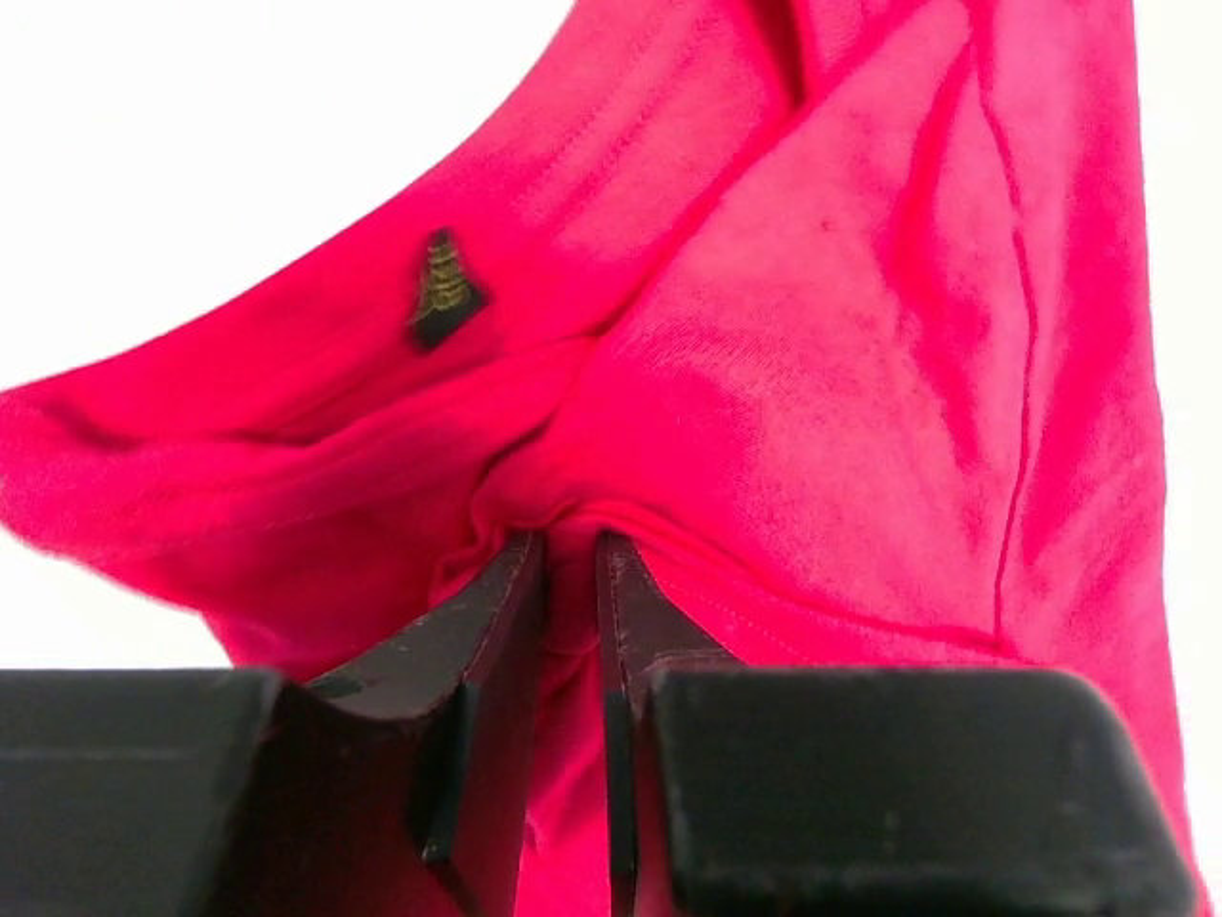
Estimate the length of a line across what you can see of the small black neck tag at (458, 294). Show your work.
Real span ≈ 1.2 cm
Edge pixels: (420, 285), (485, 301)
Span in pixels = √((485 - 420)² + (301 - 285)²) = 67 px
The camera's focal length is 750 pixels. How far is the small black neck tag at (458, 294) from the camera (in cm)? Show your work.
Distance from the camera = focal length × real span / span in pixels = 750 × 1.2 / 67 = 13.4 cm
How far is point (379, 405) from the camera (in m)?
0.133
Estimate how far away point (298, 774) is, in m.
0.041
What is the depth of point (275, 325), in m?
0.128
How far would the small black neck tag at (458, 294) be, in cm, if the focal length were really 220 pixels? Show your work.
Distance from the camera = focal length × real span / span in pixels = 220 × 1.2 / 67 = 3.9 cm
